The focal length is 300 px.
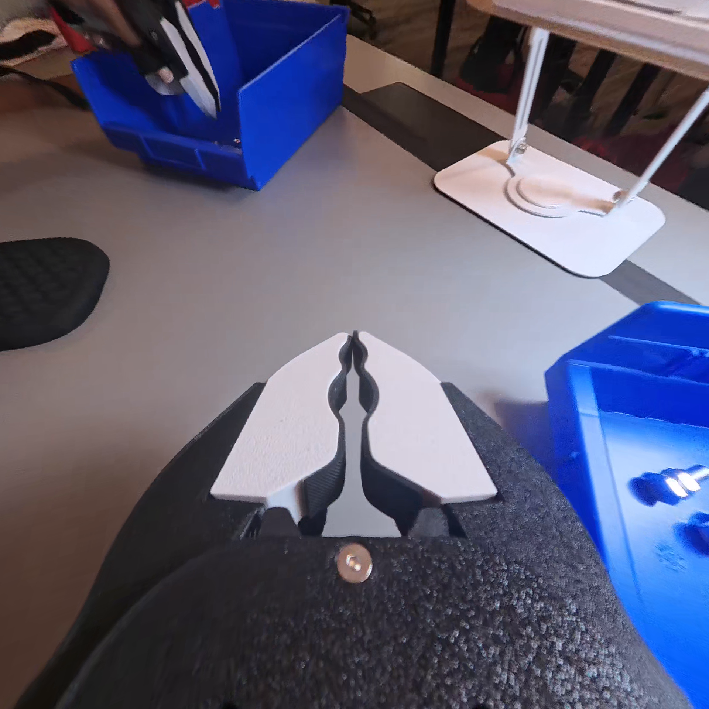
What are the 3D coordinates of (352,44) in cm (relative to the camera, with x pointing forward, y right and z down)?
(62.2, -0.3, -64.9)

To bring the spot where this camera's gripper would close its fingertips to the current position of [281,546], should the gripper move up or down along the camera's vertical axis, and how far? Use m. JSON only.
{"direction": "down", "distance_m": 0.042}

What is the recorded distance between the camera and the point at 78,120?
0.47 m

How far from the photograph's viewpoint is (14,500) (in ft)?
0.66

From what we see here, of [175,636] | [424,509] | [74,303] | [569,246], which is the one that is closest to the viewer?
[175,636]

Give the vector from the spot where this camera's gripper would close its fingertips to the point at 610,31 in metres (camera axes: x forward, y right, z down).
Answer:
(0.065, 0.180, -0.219)

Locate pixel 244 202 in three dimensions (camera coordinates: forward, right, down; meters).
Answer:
(0.362, -0.134, -0.185)

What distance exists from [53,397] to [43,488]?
7.3cm

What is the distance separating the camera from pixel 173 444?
21.9cm

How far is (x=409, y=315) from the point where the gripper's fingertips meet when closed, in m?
0.14

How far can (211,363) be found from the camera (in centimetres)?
25.3

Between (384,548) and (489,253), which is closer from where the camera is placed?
(384,548)

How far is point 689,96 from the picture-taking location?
2.09 metres

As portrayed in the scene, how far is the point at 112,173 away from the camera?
393 mm

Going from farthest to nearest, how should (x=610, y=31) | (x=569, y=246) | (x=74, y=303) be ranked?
(x=569, y=246), (x=74, y=303), (x=610, y=31)

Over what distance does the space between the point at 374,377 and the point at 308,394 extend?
0.02m

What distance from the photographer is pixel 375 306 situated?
280mm

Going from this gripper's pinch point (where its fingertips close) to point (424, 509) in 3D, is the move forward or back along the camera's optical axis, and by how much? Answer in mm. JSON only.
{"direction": "back", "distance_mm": 82}

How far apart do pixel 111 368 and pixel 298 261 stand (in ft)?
0.63

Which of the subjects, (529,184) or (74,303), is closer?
(74,303)

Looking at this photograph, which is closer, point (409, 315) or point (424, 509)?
point (424, 509)

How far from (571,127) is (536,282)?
189.3 centimetres

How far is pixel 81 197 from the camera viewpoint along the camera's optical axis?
369 mm

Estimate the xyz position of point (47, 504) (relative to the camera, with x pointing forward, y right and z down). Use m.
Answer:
(0.200, -0.206, 0.101)

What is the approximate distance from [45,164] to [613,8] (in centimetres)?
62.9

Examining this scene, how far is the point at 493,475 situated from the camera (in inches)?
2.67

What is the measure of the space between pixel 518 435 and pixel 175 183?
1.562 ft
